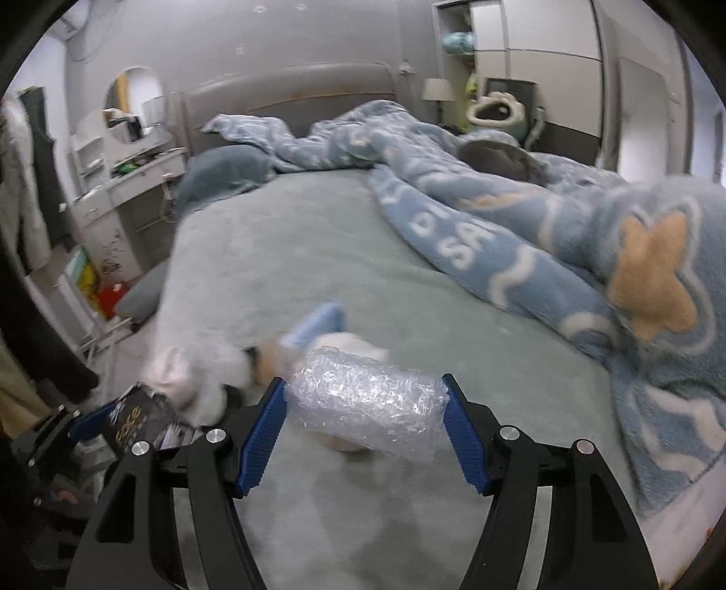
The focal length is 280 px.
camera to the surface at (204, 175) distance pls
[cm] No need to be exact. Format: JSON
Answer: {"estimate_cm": 81}
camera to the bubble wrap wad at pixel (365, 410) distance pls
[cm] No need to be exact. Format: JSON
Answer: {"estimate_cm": 10}
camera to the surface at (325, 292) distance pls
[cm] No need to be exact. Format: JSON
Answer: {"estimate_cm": 33}
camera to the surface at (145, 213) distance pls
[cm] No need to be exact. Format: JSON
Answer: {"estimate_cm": 125}
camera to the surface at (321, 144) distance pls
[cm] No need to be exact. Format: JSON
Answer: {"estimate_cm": 91}
